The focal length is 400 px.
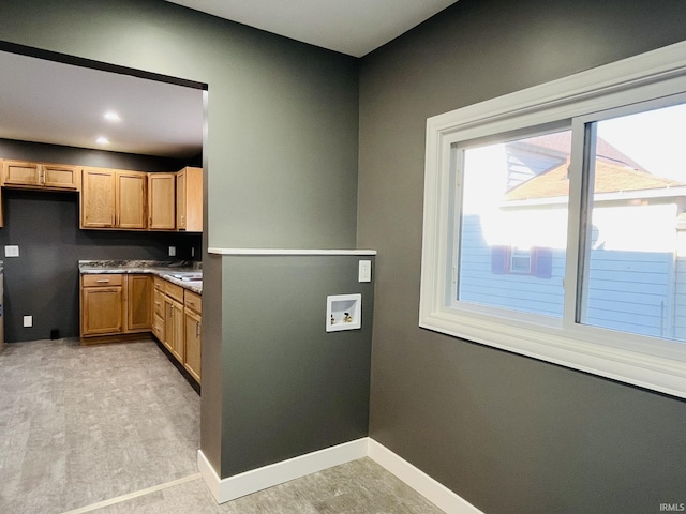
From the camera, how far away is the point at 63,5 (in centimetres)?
175

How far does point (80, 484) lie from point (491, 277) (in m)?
2.39

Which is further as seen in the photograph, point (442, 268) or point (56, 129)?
point (56, 129)

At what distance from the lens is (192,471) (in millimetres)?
2275

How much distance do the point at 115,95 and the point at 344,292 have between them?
257cm

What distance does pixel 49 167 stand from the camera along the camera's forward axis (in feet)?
15.7

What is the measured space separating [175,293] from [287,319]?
7.22 feet

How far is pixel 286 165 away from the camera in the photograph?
2332 millimetres

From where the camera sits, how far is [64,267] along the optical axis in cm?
517

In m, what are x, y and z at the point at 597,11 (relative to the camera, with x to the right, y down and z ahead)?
(0.90, -0.87, 1.42)

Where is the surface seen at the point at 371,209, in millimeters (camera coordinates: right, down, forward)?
(177, -297, 2490)

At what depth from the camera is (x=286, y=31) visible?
223 centimetres

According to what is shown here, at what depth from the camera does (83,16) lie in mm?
1788

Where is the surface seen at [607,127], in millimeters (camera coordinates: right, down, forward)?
(981, -479, 1486)

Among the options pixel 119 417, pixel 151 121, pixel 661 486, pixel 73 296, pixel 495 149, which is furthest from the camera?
pixel 73 296

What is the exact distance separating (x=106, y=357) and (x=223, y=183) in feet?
11.1

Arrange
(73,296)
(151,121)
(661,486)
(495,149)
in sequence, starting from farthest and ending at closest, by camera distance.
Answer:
1. (73,296)
2. (151,121)
3. (495,149)
4. (661,486)

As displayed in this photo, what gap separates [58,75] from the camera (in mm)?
2887

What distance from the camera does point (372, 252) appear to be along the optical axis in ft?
8.03

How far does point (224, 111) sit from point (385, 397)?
186 cm

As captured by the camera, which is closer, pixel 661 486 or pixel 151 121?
pixel 661 486

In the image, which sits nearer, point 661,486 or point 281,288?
point 661,486

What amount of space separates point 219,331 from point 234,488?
81cm
